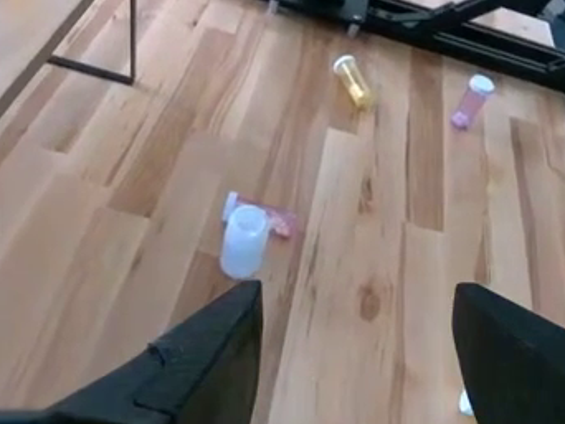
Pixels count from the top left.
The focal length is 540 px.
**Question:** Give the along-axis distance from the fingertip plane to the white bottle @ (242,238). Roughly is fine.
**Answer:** about 27 centimeters

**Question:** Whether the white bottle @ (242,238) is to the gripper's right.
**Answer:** no

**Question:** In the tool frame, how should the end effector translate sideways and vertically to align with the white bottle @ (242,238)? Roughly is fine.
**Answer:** 7 centimeters to the left, then 10 centimeters down

